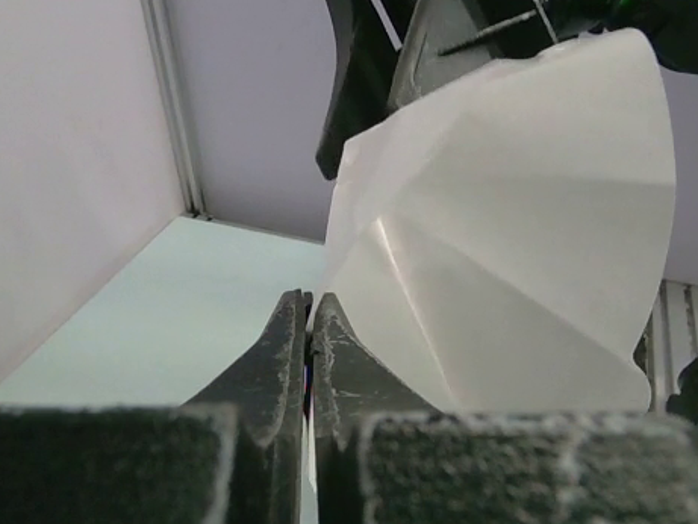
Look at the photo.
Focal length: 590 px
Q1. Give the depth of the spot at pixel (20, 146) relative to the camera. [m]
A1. Approx. 0.679 m

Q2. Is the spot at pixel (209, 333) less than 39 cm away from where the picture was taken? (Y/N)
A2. N

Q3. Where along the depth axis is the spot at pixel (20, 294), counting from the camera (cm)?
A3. Approx. 72.0 cm

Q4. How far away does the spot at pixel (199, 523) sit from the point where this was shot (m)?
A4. Approx. 0.032 m

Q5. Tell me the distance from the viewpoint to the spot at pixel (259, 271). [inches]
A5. Approx. 34.3 in

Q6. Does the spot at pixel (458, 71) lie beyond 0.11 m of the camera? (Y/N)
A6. Y

